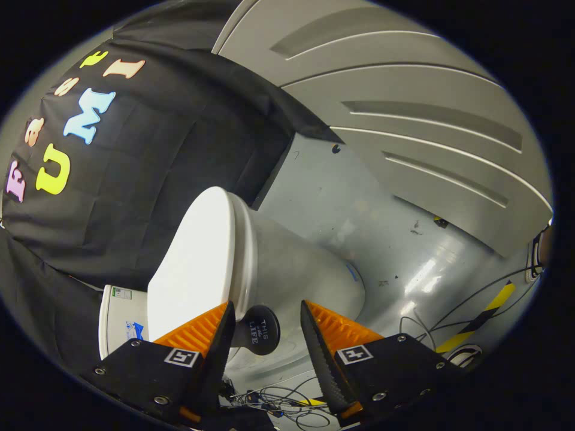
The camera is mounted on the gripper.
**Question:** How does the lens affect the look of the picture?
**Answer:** It is a wide fisheye view with curved lines and dark corners.

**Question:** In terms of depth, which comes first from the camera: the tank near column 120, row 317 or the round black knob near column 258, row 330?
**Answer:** the round black knob

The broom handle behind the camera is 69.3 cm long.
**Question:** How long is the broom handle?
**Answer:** 69.3 cm

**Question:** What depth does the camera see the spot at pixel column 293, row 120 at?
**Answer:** 883 millimetres

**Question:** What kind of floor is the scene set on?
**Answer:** a shiny grey floor

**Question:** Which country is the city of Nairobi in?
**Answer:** Kenya

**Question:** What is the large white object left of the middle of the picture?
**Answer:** a toilet with its lid closed

